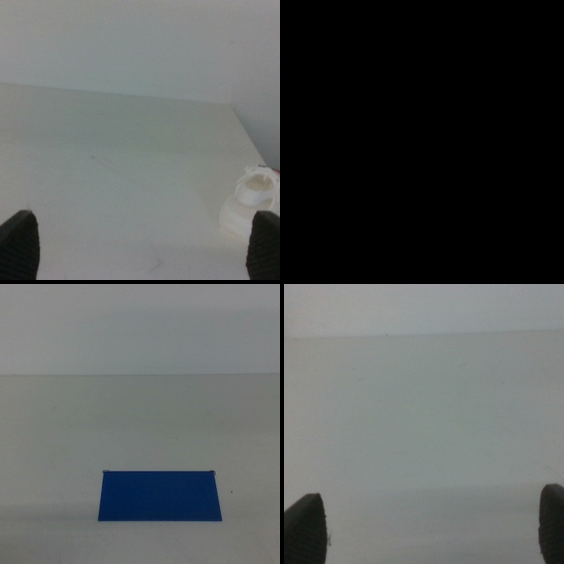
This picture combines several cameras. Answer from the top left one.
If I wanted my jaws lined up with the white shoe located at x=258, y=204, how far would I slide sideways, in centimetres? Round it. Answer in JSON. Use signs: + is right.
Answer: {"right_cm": 12}
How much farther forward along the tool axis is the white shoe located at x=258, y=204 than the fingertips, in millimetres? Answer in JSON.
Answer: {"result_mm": 211}
